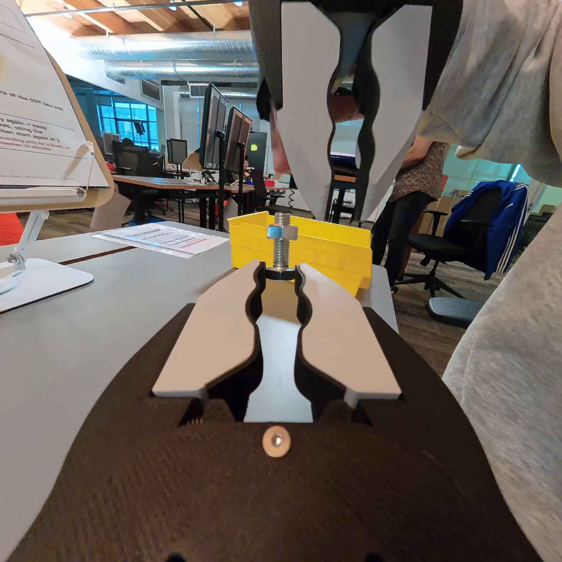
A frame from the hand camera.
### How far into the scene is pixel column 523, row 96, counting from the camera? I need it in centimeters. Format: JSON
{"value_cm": 22.1}

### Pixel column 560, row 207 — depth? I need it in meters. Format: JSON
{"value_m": 0.194}

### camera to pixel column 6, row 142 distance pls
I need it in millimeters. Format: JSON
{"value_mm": 271}

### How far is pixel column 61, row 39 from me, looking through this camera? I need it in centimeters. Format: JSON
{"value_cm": 494.2}

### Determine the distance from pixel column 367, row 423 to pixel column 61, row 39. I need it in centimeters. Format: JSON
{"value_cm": 843.7}

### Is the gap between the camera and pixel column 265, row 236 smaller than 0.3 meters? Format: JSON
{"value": false}

